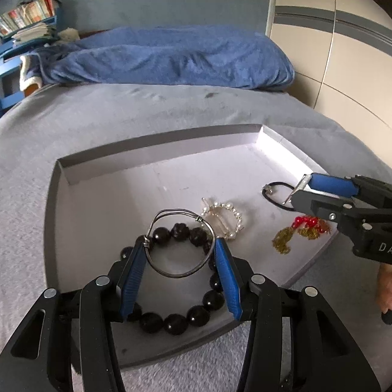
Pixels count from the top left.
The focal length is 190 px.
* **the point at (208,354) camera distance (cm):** 8.7
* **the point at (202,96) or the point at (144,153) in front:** point at (144,153)
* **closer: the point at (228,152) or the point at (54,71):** point at (228,152)
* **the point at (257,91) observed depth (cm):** 74.7
